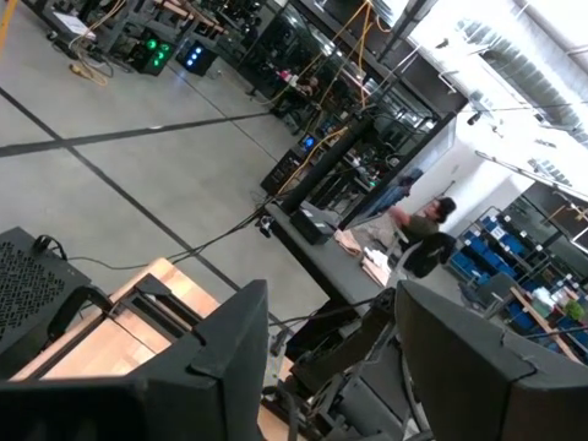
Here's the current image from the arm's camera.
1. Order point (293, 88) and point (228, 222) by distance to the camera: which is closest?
point (228, 222)
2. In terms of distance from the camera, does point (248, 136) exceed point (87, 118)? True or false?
True
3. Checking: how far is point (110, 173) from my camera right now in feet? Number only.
8.7
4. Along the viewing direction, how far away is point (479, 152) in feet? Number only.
15.6
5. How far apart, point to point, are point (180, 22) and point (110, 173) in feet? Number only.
9.0
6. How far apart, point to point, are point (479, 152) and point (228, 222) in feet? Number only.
10.7
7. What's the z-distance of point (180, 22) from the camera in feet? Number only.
15.0
